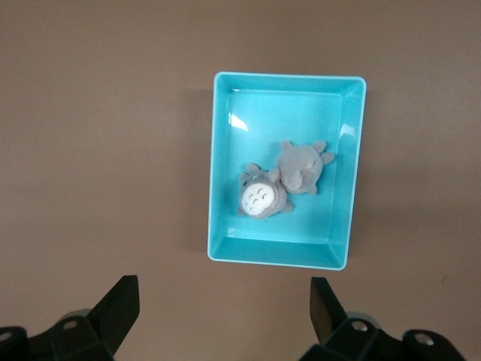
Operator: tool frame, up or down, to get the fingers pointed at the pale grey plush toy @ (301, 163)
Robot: up
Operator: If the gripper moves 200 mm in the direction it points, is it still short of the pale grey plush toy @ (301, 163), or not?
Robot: yes
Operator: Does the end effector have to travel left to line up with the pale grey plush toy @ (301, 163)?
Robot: no
